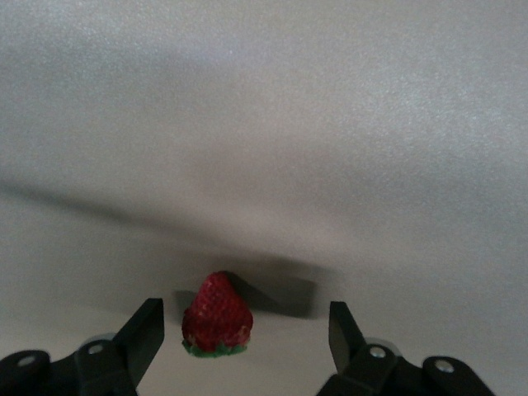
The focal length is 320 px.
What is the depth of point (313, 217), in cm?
14.2
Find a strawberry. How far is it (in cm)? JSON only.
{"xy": [217, 325], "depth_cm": 13.6}
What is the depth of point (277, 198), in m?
0.140
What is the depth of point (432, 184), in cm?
13.8
